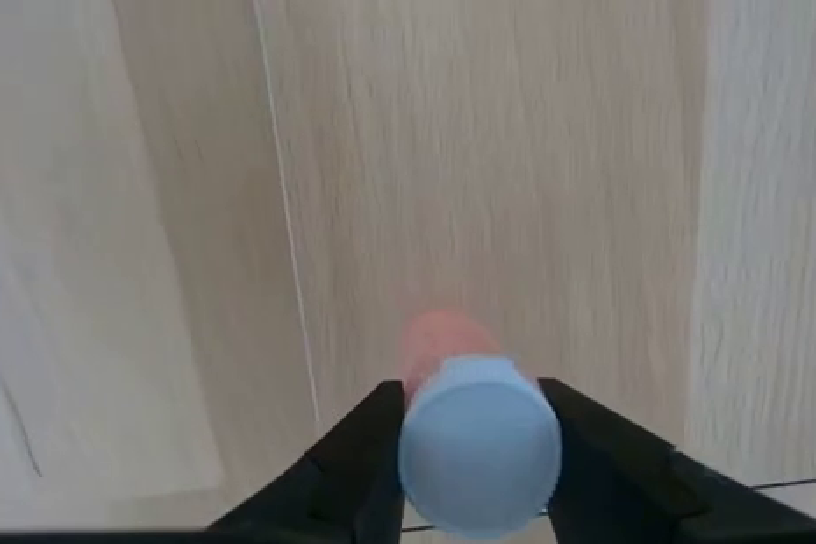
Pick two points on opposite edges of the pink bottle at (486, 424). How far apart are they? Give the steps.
True size ≈ 2.4 cm
Edge pixels: (405, 422), (557, 427)
Size in pixels = √((557 − 405)² + (427 − 422)²) = 152 px
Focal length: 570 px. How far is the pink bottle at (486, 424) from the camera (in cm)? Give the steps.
Depth = focal length × true size ÷ size in pixels = 570 × 2.4 ÷ 152 = 9.0 cm
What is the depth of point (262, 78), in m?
0.179
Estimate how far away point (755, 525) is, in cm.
5.8
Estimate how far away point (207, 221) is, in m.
0.191
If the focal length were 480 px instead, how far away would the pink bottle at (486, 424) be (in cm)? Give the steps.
Depth = focal length × true size ÷ size in pixels = 480 × 2.4 ÷ 152 = 7.6 cm
